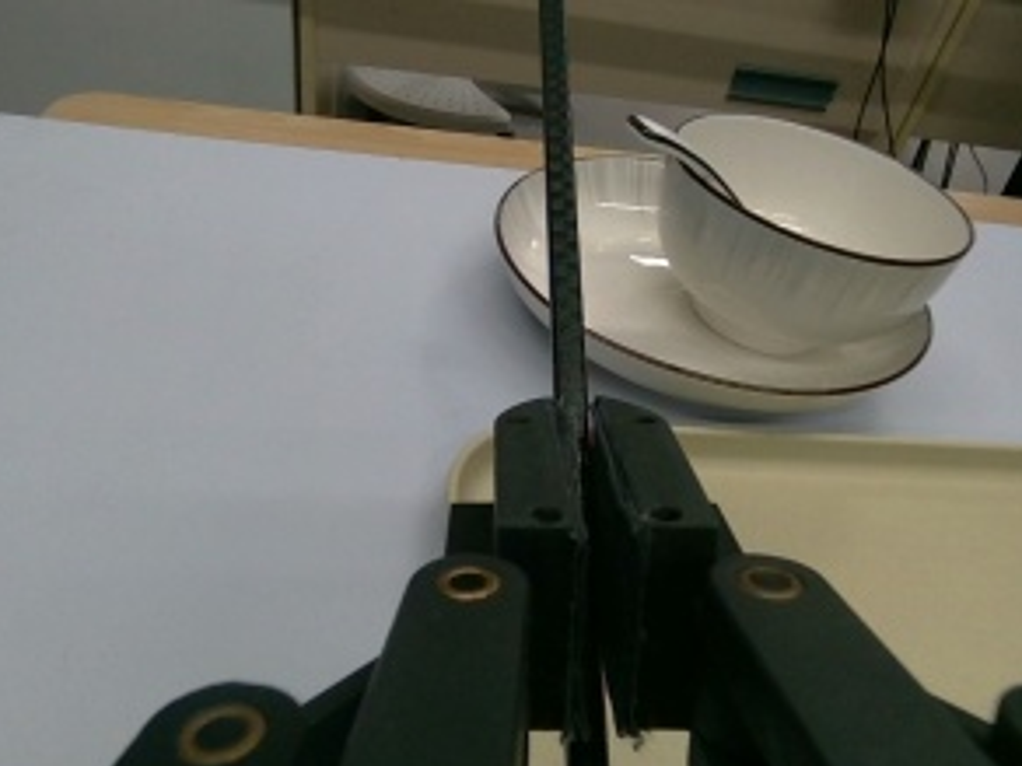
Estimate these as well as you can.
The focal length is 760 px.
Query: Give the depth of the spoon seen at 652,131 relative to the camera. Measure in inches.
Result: Estimated at 9.5 in.
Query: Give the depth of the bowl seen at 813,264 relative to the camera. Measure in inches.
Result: Estimated at 9.7 in.
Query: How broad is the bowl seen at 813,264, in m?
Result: It measures about 0.101 m.
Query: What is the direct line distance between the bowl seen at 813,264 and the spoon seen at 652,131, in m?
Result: The distance is about 0.068 m.
